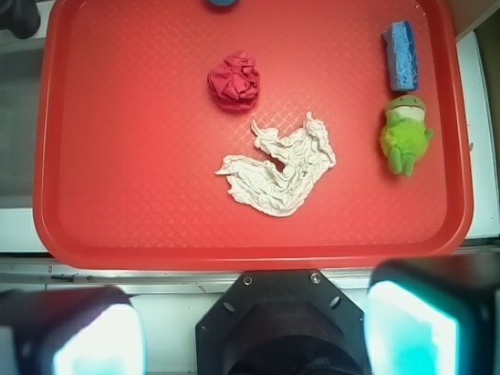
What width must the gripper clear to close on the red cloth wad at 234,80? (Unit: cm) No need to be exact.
I'd put it at 5 cm.
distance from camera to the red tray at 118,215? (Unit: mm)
309 mm.
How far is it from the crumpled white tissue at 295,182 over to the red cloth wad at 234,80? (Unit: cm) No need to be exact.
I'd say 12 cm.
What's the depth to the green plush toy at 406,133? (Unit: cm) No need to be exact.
Looks like 29 cm.
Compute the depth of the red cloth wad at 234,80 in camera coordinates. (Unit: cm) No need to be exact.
Somewhere near 30 cm.
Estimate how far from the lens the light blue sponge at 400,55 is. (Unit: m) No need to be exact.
I'd estimate 0.31 m.
